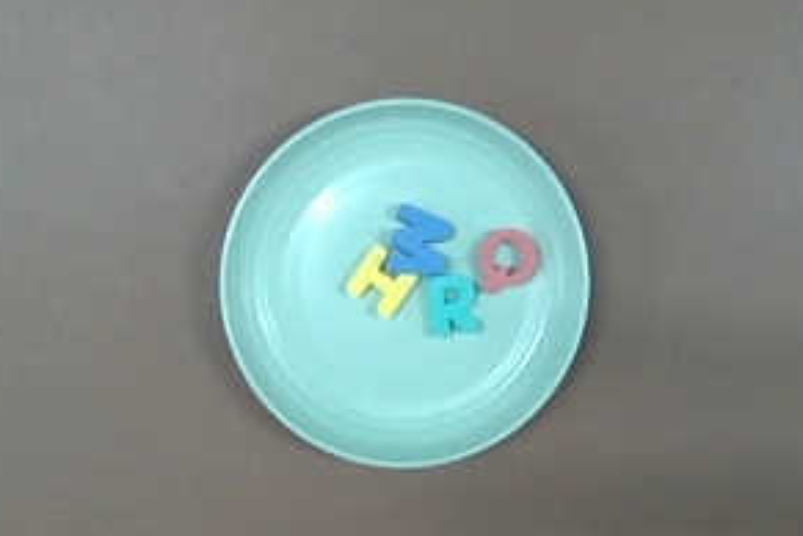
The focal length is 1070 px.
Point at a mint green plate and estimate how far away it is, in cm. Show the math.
Location: (390, 390)
Edge pixels: (222, 283), (589, 283)
Apparent span = 589 - 222 = 367 px
Physical span: about 19.9 cm
Depth = focal length * physical span / apparent span = 1070 * 19.9 / 367 = 58.0 cm
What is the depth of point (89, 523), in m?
0.622
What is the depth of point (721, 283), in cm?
60.4
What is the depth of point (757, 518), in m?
0.620
